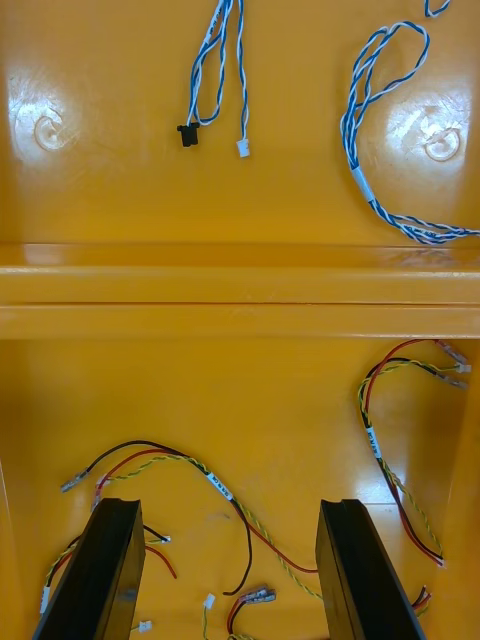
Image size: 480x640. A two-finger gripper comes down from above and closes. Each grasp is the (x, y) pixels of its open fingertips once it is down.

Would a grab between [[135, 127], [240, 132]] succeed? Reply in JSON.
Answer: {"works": true}

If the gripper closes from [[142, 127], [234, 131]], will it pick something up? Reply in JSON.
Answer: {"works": true}

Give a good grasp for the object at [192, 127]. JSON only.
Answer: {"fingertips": [[156, 129], [219, 133]]}

